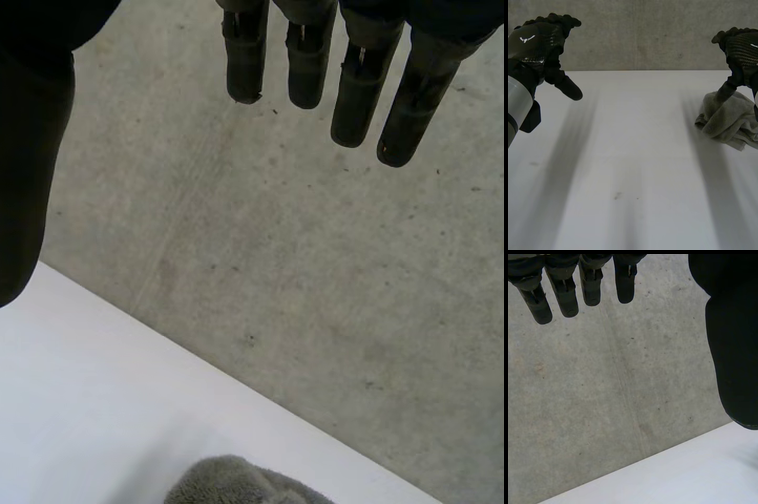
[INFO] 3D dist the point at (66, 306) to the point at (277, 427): 38.9 centimetres
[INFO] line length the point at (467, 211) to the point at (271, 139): 31.3 centimetres
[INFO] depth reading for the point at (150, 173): 71.0 centimetres
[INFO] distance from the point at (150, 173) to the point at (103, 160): 9.5 centimetres
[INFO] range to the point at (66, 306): 66.0 centimetres
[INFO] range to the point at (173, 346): 70.1 centimetres
